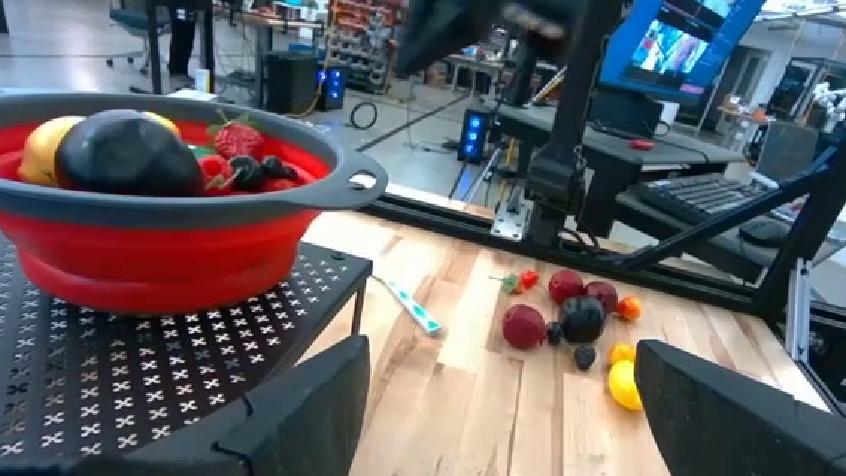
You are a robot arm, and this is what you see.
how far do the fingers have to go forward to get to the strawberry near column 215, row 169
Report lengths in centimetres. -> ~16.2 cm
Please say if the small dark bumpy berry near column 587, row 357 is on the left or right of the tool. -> right
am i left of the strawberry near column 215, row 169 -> nope
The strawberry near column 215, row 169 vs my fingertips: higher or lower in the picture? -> higher
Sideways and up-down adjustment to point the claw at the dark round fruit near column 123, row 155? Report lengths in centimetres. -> 15.7 cm left and 3.2 cm up
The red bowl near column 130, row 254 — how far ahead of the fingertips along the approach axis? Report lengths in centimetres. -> ~9.0 cm
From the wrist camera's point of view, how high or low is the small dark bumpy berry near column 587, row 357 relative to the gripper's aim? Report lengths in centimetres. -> 16.1 cm down
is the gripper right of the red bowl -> yep
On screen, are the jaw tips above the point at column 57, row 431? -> yep
